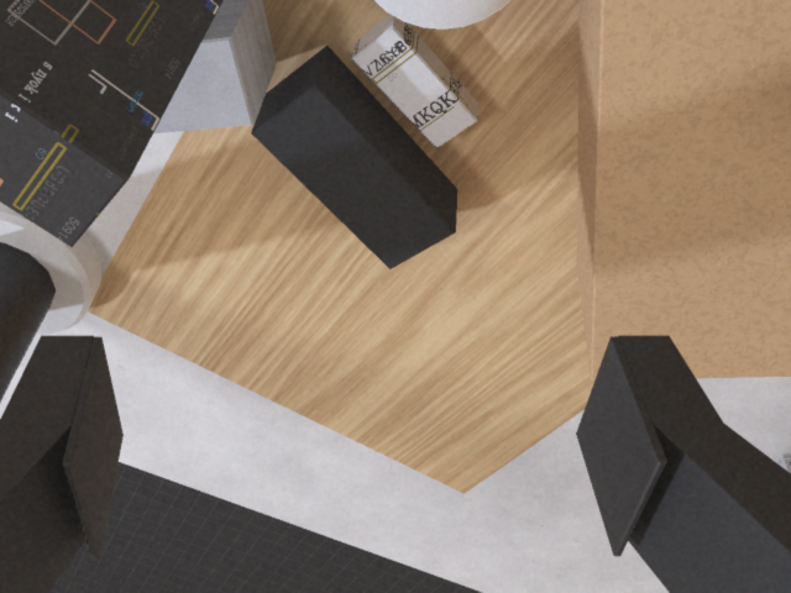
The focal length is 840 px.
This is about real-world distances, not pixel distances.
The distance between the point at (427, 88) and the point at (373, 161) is 1.4 in.
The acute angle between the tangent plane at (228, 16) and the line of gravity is 0 deg.
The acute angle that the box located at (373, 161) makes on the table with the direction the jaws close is 47 deg.
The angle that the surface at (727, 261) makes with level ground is 0 deg.
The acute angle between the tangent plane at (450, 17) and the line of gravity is 49 deg.
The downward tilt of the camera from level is 47 deg.
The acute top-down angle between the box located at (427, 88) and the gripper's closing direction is 45 deg.
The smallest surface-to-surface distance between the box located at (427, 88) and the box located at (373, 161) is 0.4 in.
